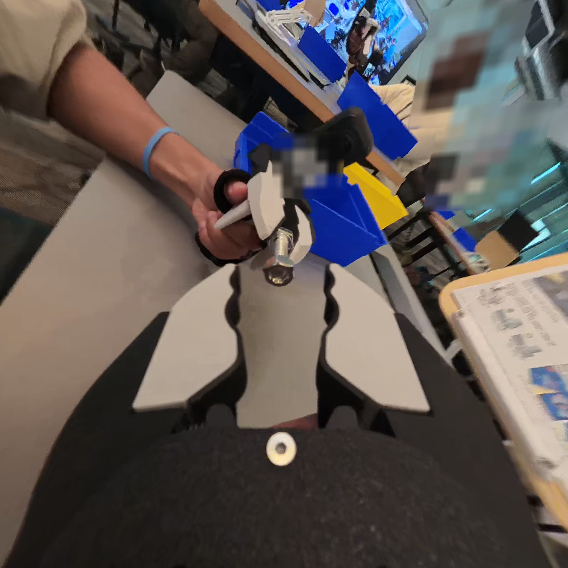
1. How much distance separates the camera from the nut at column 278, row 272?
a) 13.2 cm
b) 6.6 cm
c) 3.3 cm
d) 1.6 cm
a
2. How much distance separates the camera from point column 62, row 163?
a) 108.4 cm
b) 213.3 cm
a
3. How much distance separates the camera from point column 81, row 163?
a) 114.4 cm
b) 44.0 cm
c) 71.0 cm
a
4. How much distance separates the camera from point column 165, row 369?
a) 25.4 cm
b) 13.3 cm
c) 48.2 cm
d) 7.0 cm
d
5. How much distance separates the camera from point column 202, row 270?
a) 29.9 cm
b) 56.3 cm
a
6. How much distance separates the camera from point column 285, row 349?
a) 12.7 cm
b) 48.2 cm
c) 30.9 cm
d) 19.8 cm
c
